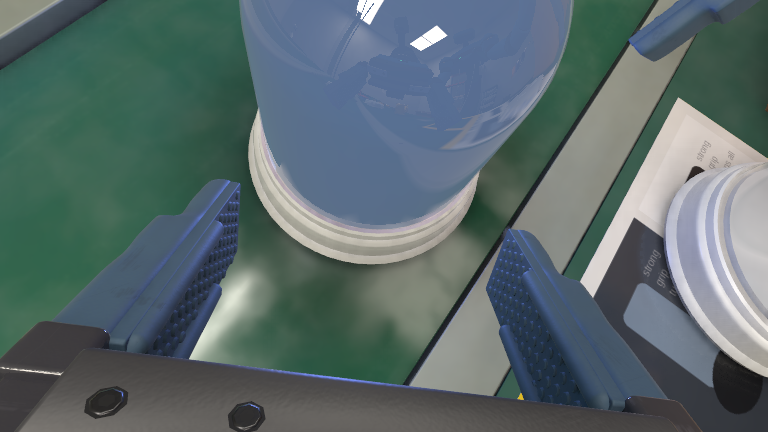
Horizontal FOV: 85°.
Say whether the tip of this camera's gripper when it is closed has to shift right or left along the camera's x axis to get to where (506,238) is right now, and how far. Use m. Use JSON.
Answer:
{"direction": "right", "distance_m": 0.049}

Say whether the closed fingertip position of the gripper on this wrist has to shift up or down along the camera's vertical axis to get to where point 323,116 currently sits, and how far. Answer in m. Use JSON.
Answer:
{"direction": "up", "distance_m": 0.045}

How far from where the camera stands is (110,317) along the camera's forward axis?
7.8cm

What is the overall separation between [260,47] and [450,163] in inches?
3.37

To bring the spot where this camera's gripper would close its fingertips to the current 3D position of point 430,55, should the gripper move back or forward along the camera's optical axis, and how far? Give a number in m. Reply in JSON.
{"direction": "back", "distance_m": 0.023}

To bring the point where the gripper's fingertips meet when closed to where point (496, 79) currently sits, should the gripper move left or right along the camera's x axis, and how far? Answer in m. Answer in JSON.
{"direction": "right", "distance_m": 0.042}

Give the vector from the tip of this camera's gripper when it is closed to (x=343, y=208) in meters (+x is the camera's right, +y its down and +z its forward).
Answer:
(-0.017, -0.013, 0.071)

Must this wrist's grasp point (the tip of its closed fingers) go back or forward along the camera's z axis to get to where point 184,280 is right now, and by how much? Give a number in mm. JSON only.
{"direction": "back", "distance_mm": 59}

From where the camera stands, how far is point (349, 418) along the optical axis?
0.193 ft

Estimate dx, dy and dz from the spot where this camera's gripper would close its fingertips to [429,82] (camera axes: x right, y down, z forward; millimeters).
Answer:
(19, -52, -18)

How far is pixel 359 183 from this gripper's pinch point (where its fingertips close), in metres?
0.045

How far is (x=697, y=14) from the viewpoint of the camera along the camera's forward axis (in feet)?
0.581

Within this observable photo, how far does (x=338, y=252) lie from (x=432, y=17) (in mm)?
170

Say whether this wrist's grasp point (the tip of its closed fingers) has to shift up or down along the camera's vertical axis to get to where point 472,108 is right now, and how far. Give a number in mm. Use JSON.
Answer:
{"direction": "up", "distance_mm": 46}

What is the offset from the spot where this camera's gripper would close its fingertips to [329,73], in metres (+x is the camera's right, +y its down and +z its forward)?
(-0.014, -0.056, -0.015)

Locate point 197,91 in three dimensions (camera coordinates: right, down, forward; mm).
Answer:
(-133, -89, 299)

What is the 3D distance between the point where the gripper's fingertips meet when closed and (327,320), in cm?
12.6

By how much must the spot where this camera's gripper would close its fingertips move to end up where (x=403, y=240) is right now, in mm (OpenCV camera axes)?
(16, 7, 105)

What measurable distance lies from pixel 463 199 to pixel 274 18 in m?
0.170

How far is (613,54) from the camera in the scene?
38.0 cm
